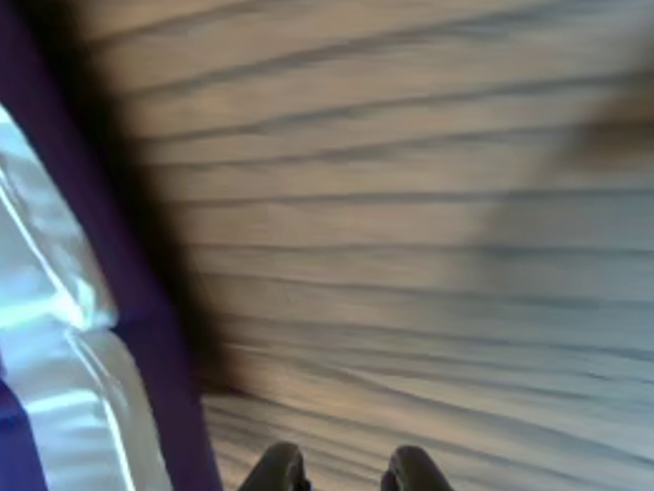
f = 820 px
How much distance separates the camera from the spot at pixel (71, 346) in mm? Roughly is fine.
Answer: 143
I'm wondering how far the spot at pixel (174, 196) is from the spot at pixel (437, 176). [mm] Roughly is fine.
Answer: 58
Let me know the depth of the spot at pixel (577, 43). [mm] Roughly is fine.
Answer: 100
Say the depth of the spot at pixel (98, 159). [mm] Roughly is fine.
Answer: 163
Report the depth value at the spot at pixel (459, 372). [mm] Roughly is fine.
Answer: 139
please estimate depth for the spot at pixel (174, 196)
[mm] Roughly is fine.
Answer: 157
For this image, determine the depth of the spot at pixel (437, 176). [mm] Roughly is fine.
Answer: 122
